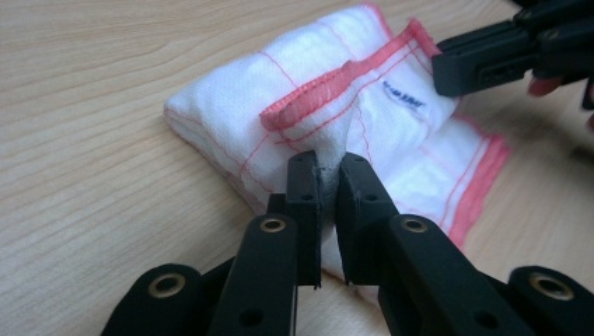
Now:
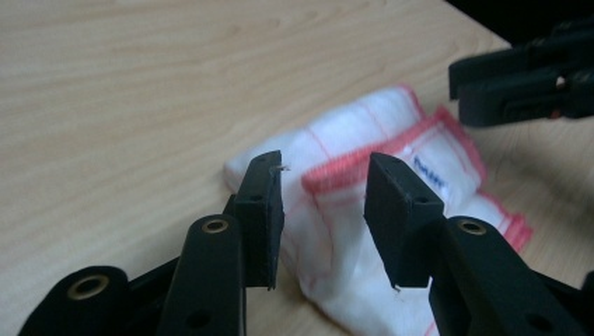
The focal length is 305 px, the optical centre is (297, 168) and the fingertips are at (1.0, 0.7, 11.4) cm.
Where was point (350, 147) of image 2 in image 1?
[316, 70]
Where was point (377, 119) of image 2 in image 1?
[343, 40]
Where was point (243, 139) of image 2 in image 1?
[178, 56]
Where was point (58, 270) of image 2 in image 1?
out of view
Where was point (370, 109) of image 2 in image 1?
[334, 29]
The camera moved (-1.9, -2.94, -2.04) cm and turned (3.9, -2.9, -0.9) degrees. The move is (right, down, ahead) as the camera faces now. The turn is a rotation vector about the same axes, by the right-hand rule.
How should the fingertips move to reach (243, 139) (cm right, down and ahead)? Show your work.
Match in image 1: (178, 56)
Lens distortion: small
Corrected for the turn = (178, 56) rotated by (-3.9, 2.9, 0.9) degrees = (199, 79)
Shift in y = 79 − 139 = -60 px
Pixels from centre = 79 − 168 = -89 px
Depth = (focal length × move down − pixels from centre × move ahead) / shift = (305 × (-2.94) − (-89) × (-2.04)) / (-60) = (-896.7 − 181.56) / (-60) = -1078.26 / (-60) = 18.0 cm
Right of the camera = (x − centre x) × depth / focal length = (243 − 297) × 18.0 / 305 = -3.2 cm
Down from the camera = (y − centre y) × depth / focal length = (139 − 168) × 18.0 / 305 = -1.7 cm
Offset = (right, down, depth) − fingertips = (-3.2, -1.7, 18.0) − (1.0, 0.7, 11.4) = (-4.2, -2.4, 6.6) cm
Between the fingers? no
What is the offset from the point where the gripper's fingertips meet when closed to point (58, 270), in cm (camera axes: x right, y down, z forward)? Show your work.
Match in image 1: out of view, so can't triangulate
Estimated depth ≈ 12.2 cm
Right of the camera ≈ -9.7 cm
Down from the camera ≈ 4.2 cm
Offset = (right, down, depth) − fingertips = (-9.7, 4.2, 12.2) − (1.0, 0.7, 11.4) = (-10.7, 3.5, 0.8) cm
Between the fingers? no
